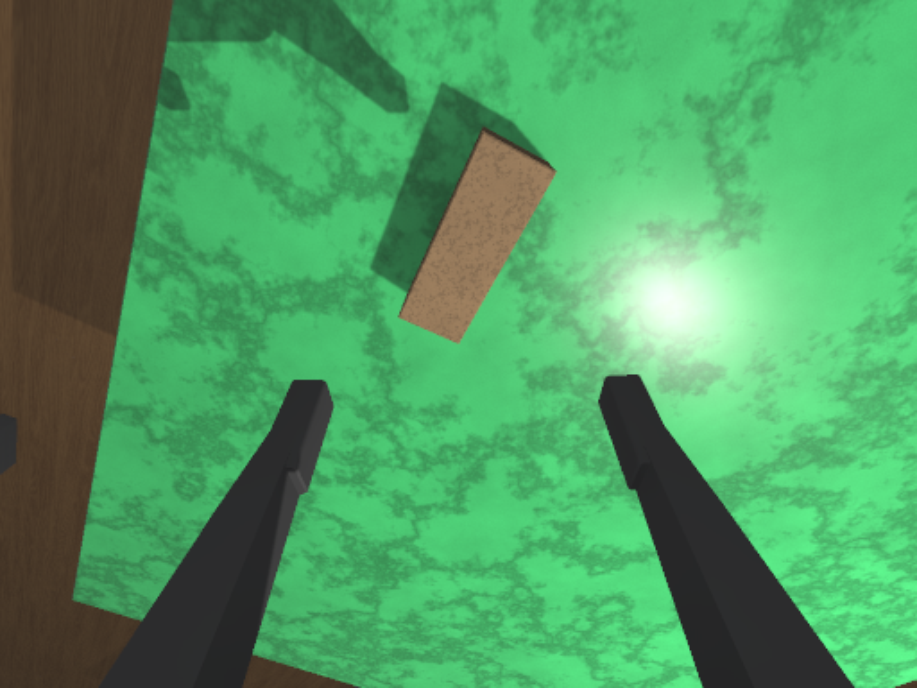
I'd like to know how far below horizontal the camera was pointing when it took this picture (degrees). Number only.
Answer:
59
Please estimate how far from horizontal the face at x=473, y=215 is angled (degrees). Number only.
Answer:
0
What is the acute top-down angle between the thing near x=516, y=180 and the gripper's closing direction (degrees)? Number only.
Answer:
63
